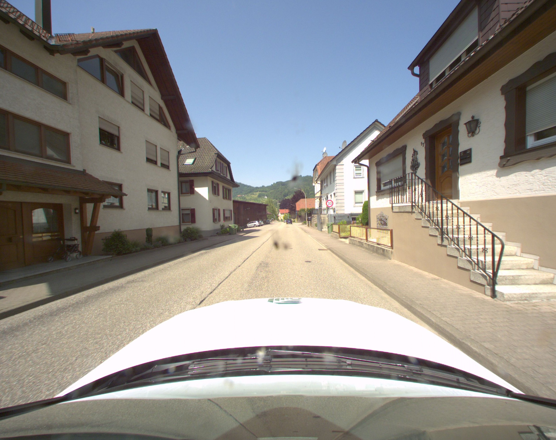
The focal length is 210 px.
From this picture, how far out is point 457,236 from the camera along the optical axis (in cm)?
439

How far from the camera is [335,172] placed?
20.8m

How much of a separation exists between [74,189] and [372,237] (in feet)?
34.5

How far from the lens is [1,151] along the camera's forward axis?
5.90m

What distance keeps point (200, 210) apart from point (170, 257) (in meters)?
13.3

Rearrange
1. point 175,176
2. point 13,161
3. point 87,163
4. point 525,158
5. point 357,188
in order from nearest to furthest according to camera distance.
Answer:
point 525,158 < point 13,161 < point 87,163 < point 175,176 < point 357,188

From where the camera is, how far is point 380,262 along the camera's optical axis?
6.56 meters

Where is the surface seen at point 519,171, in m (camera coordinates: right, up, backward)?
(4.60, 0.89, -4.02)

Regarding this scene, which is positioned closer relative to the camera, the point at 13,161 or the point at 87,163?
the point at 13,161

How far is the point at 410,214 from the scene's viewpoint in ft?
19.0

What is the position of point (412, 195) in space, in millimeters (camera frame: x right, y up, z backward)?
(4761, 835, -7598)

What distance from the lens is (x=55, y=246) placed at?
24.7 feet

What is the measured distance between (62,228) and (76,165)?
2.39 metres

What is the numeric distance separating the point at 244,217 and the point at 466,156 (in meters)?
54.4

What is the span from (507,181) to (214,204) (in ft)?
73.9

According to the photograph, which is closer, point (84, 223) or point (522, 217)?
point (522, 217)

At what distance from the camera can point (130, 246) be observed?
9.36m

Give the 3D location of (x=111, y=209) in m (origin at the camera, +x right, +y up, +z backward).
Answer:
(-8.04, 0.43, -9.81)

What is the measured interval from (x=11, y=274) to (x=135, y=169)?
23.4 ft

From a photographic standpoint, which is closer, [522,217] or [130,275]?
[522,217]

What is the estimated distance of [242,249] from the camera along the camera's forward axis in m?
10.8

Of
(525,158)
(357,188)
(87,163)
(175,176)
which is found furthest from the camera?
(357,188)

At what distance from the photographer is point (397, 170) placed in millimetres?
8803
